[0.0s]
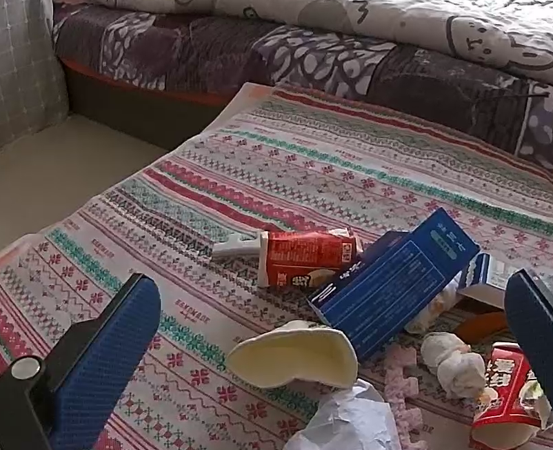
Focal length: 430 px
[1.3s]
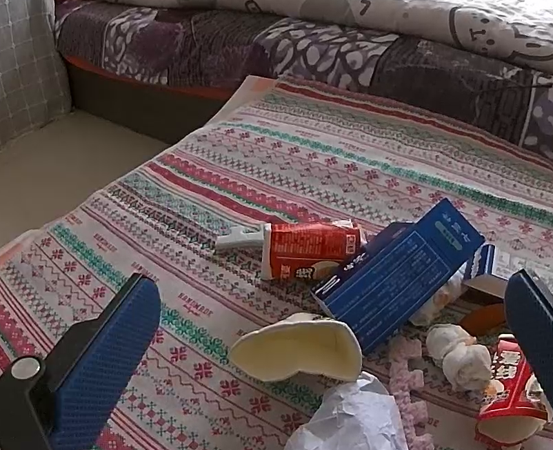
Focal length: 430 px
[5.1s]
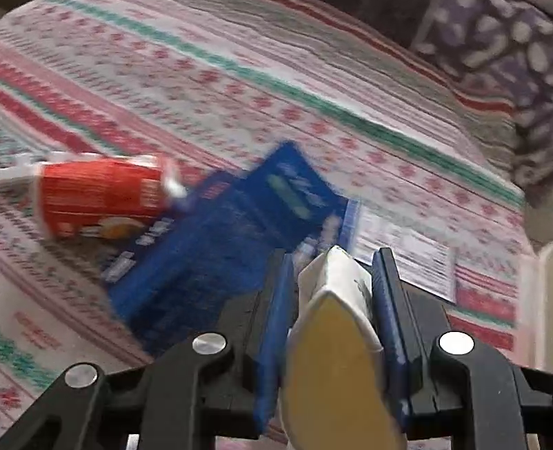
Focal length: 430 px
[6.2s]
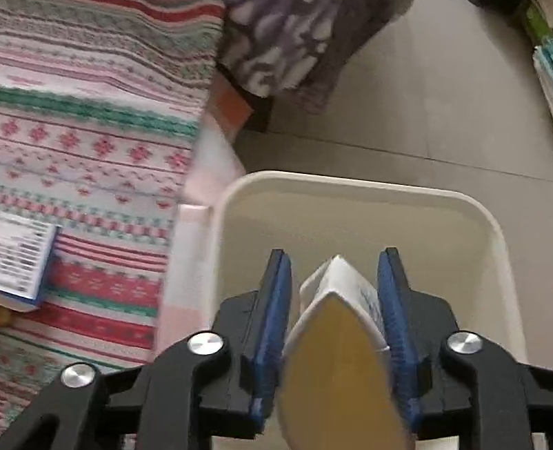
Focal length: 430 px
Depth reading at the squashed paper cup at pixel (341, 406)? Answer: ~8.5cm
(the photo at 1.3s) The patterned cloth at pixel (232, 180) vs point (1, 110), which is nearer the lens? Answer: the patterned cloth at pixel (232, 180)
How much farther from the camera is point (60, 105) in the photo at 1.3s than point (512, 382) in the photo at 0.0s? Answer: 106.8cm
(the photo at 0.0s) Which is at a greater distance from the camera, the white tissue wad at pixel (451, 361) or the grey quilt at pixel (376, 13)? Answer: the grey quilt
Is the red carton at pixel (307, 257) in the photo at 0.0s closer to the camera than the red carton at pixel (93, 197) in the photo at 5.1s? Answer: no
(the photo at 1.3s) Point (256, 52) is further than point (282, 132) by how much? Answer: ~18.2cm
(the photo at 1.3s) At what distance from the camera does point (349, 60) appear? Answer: ~69.5cm
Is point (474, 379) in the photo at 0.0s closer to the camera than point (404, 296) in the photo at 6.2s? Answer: no
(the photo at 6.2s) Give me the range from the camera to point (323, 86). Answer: ~47.5cm
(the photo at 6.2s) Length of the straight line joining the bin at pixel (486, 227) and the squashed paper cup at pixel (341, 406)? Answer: ~27.8cm
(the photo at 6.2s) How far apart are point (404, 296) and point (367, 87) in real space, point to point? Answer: ~70.3cm
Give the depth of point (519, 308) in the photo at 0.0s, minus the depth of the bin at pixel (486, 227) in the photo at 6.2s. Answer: -21.6cm
